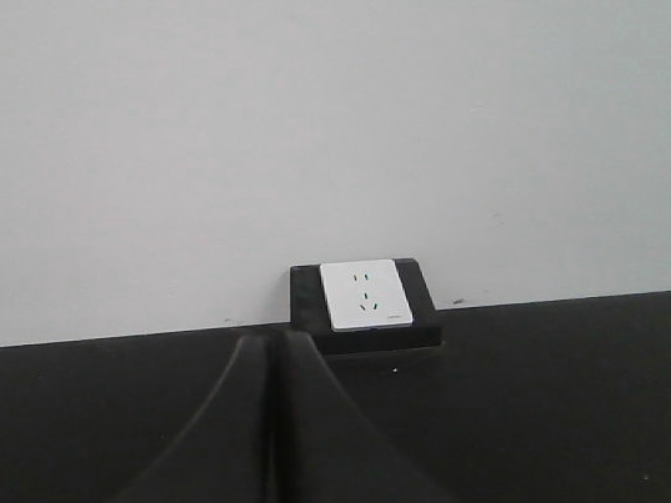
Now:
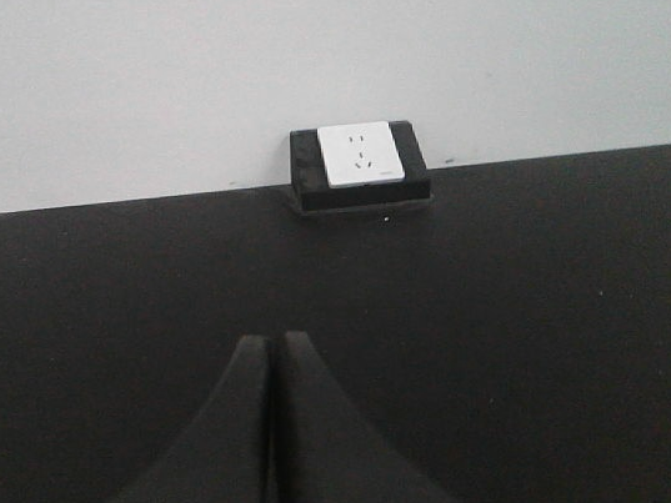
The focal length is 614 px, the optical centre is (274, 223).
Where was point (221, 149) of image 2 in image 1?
[217, 284]
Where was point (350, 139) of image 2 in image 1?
[354, 277]
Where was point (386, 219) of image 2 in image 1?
[396, 370]
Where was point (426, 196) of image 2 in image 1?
[437, 343]
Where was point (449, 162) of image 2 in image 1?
[458, 303]
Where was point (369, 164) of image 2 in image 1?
[374, 305]
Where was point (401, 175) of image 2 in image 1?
[410, 319]
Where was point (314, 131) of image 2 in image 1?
[316, 267]
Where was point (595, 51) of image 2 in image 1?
[604, 193]
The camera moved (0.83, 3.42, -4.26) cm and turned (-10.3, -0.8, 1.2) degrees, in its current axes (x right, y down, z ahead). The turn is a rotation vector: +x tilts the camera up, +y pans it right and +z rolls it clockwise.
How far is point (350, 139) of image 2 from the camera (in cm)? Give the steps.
Same point in image 1: (354, 277)
Lens distortion: small
Without the rotation = (354, 277) rotated by (10.3, 0.8, -1.2) degrees = (363, 165)
Parallax in y = 165 − 139 = 26 px
Pixels from centre = 165 − 223 = -58 px
Depth = (focal length × move down − pixels from centre × move ahead) / parallax = (614 × 3.42 − (-58) × (-4.26)) / 26 = (2099.88 − 247.08) / 26 = 1852.8 / 26 = 71.3 cm
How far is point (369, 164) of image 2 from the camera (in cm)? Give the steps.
Same point in image 1: (374, 305)
Lens distortion: small
Without the rotation = (374, 305) rotated by (10.3, 0.8, -1.2) degrees = (383, 192)
Parallax in y = 192 − 164 = 28 px
Pixels from centre = 192 − 223 = -31 px
Depth = (focal length × move down − pixels from centre × move ahead) / parallax = (614 × 3.42 − (-31) × (-4.26)) / 28 = (2099.88 − 132.06) / 28 = 1967.82 / 28 = 70.3 cm
